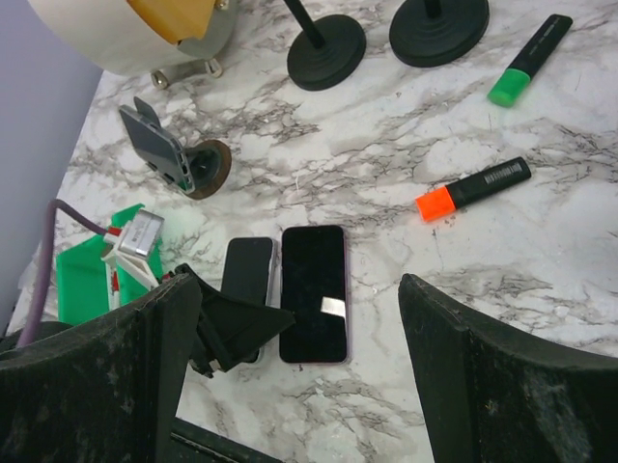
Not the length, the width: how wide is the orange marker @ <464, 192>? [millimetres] 24 millimeters.
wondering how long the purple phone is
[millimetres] 146 millimeters.
